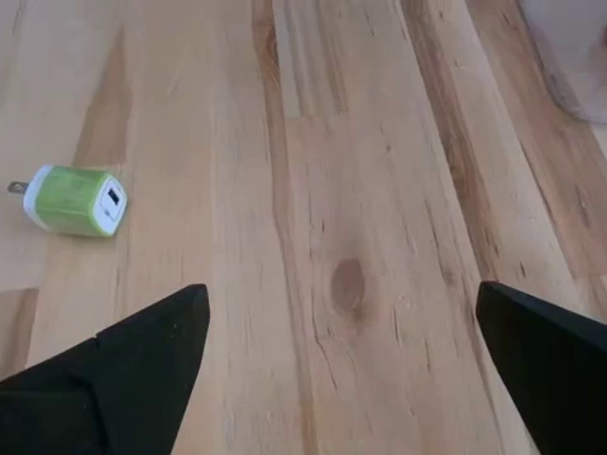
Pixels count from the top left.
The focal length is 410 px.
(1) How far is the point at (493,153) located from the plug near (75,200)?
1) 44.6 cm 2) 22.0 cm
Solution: 2)
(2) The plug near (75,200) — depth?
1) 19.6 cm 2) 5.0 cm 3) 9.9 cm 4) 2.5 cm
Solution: 1)
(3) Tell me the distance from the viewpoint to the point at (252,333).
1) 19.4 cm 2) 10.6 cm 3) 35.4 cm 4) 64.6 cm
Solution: 1)
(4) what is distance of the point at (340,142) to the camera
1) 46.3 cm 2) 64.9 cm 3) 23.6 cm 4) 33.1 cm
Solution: 3)
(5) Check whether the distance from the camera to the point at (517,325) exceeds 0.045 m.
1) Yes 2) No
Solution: 1)
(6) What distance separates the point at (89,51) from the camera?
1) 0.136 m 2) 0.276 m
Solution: 2)
